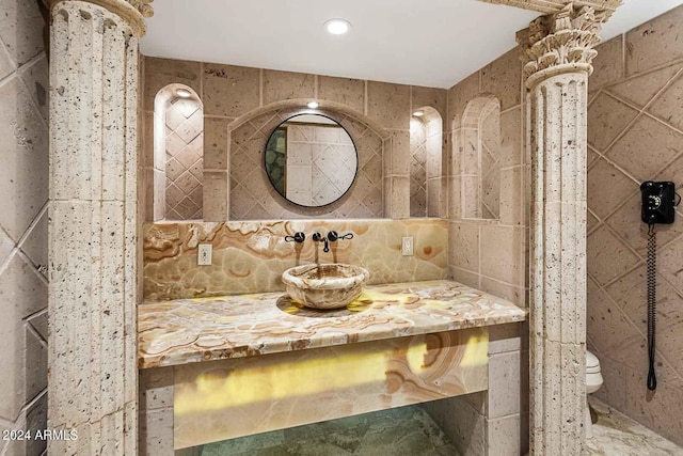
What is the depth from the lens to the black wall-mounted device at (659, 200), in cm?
161.2
